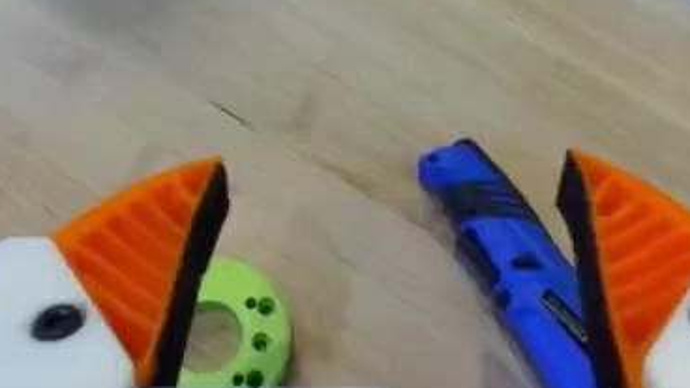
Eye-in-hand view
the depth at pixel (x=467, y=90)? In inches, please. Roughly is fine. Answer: Close to 19 inches.
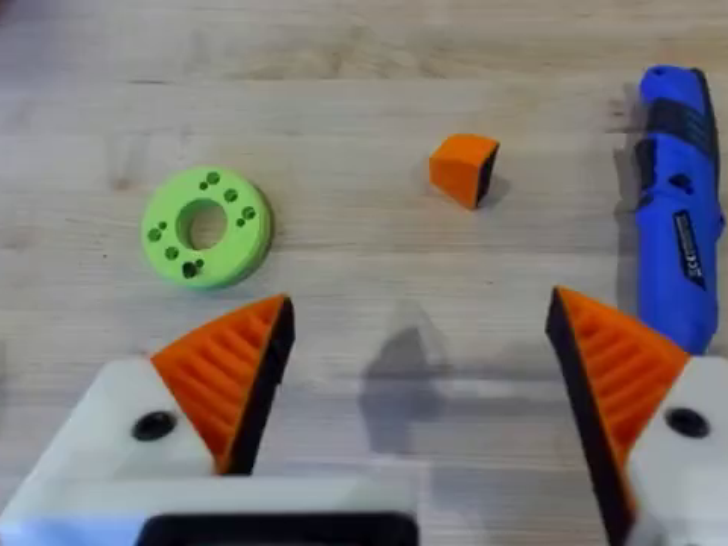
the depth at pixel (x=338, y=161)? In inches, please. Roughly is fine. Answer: Close to 17 inches.
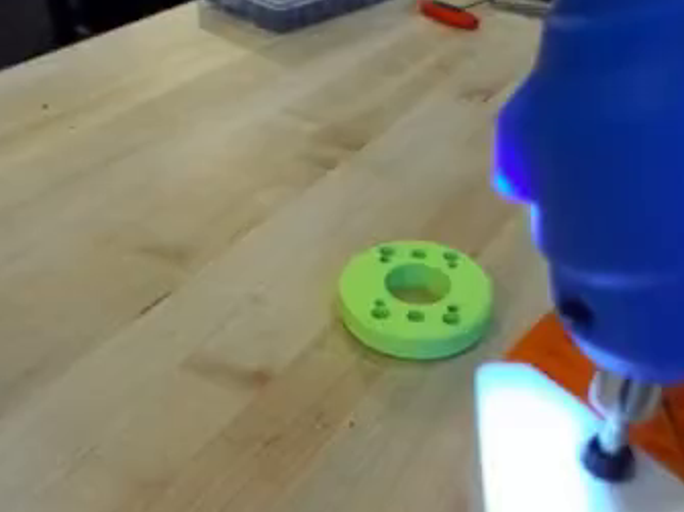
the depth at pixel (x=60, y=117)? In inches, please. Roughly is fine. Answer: Close to 24 inches.
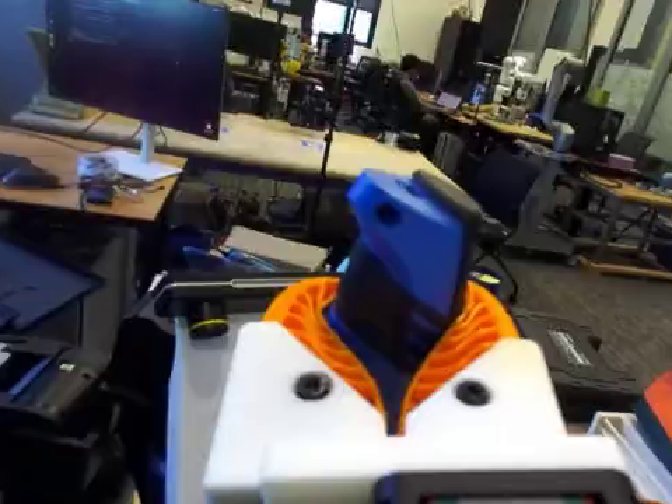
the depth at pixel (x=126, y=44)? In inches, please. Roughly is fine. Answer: Close to 55 inches.
